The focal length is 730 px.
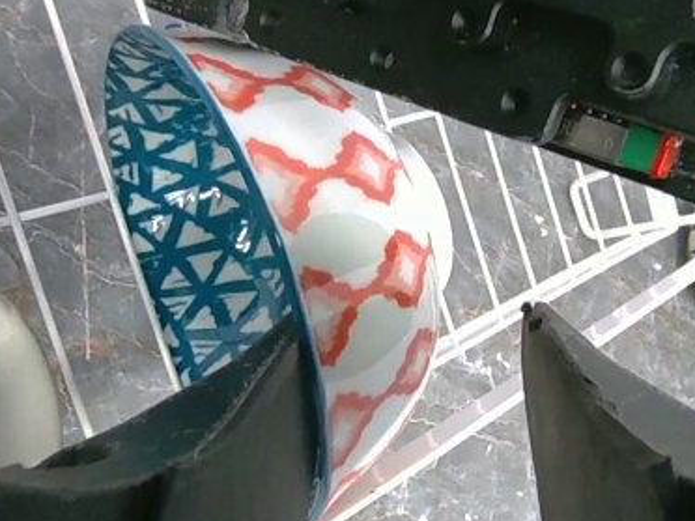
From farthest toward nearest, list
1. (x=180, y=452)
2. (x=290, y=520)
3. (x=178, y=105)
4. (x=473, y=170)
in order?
(x=473, y=170) > (x=178, y=105) > (x=290, y=520) > (x=180, y=452)

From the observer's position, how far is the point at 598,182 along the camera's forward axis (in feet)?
1.343

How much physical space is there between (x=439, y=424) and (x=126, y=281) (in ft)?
0.493

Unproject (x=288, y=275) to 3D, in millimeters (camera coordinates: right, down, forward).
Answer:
(-9, 2, 112)

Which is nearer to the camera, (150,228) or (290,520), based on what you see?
(290,520)

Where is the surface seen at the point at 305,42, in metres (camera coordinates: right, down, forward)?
(-0.006, -0.033, 0.112)

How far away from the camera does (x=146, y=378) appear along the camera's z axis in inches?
10.19

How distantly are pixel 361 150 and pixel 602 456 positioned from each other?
66 mm

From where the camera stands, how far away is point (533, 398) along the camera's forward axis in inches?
4.88

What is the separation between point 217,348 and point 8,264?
93 mm

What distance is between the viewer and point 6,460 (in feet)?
0.453

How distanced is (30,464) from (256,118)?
7.9 centimetres

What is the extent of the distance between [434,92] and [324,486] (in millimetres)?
70

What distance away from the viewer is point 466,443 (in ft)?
1.098

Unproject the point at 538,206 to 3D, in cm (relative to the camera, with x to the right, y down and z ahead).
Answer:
(10.2, -2.9, 37.9)

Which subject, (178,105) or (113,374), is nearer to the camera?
(178,105)

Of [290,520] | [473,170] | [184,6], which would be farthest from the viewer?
[473,170]

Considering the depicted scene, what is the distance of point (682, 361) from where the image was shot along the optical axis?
17.28 inches

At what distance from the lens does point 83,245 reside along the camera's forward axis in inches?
9.91

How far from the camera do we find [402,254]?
0.122 m

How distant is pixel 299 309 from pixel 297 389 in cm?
1.2

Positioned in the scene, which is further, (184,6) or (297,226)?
(184,6)

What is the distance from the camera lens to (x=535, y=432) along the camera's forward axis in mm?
123
